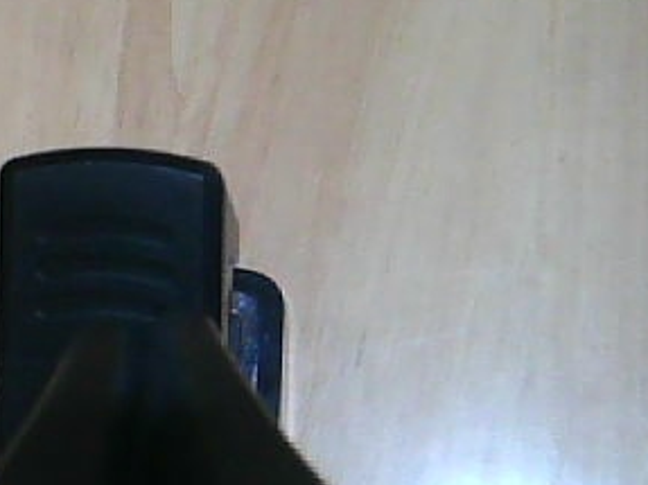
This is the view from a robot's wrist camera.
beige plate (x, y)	Beige plate not visible.
farther from viewpoint pixel (448, 134) vs the stapler near (111, 240)	Pixel (448, 134).
distance camera to pixel (100, 357)	10.3cm.
estimated depth of pixel (414, 305)	23.6cm.
